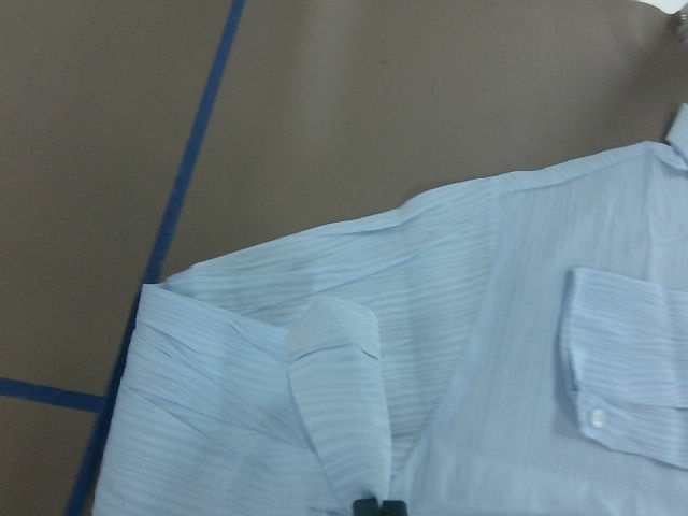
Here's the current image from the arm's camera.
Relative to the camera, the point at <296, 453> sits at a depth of 29.6 centimetres.
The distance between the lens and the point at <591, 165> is 38.6 centimetres.
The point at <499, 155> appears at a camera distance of 37.9 centimetres.
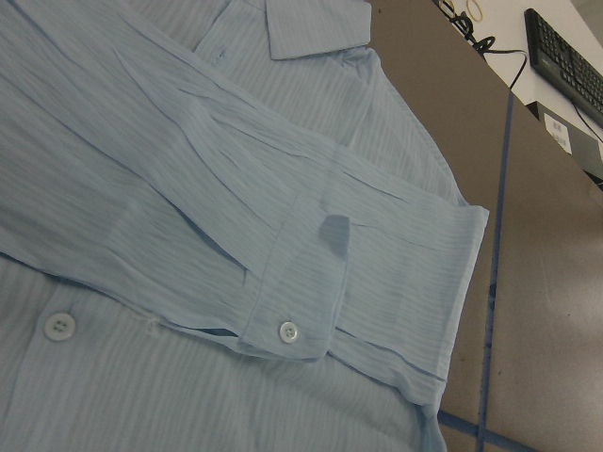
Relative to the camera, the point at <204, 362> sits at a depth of 23.6 centimetres.
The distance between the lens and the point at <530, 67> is 85.2 centimetres.
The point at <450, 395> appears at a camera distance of 35.4 centimetres.
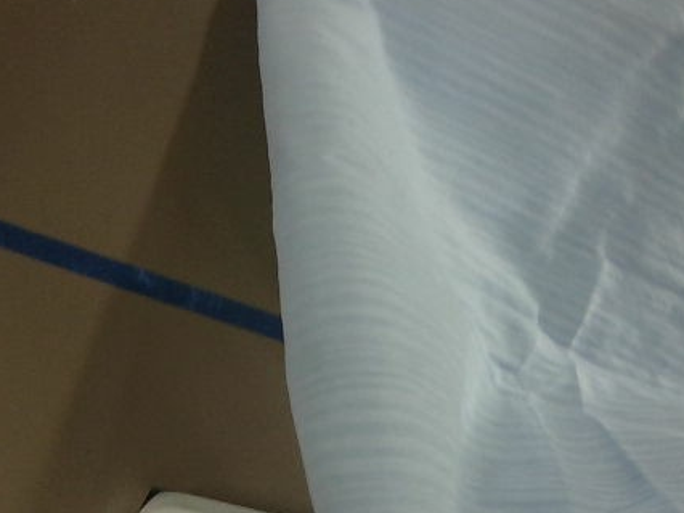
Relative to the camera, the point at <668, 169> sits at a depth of 31.0 centimetres.
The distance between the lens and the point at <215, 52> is 28.1 centimetres.
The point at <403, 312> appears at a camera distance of 21.0 centimetres.
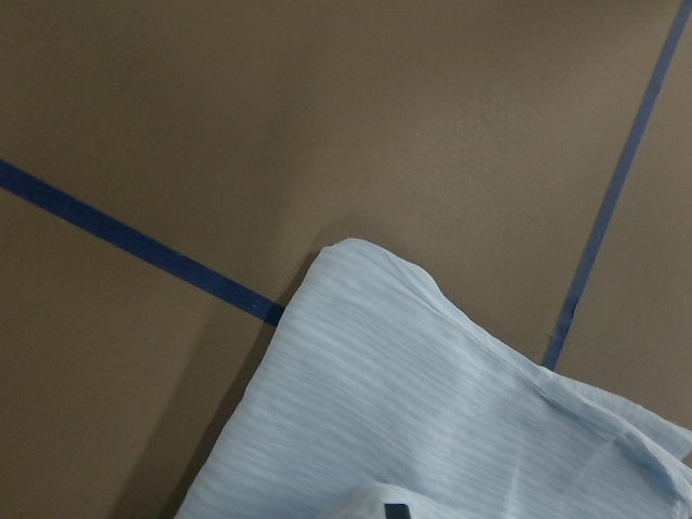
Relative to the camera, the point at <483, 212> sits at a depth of 27.7 centimetres.
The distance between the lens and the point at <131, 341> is 21.5 centimetres.
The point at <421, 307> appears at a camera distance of 24.4 centimetres.
